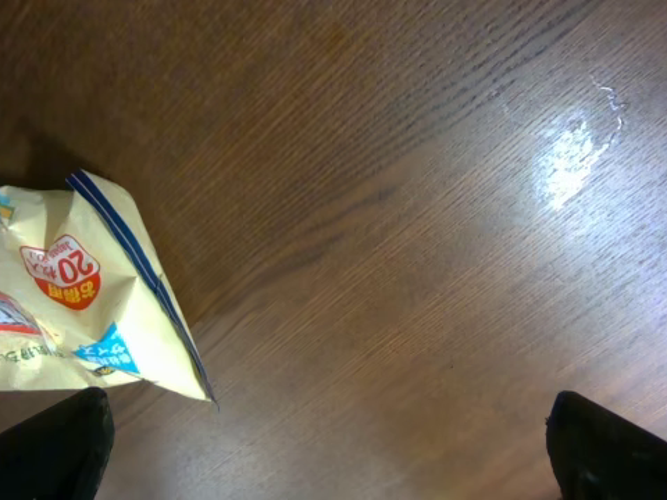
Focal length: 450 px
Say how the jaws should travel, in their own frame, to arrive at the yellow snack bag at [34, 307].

left 5.0 inches, then down 1.2 inches, then forward 3.6 inches

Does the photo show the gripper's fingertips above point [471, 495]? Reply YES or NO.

YES

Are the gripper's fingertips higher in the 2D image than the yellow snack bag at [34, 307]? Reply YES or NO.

NO

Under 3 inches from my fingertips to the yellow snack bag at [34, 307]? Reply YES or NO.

NO

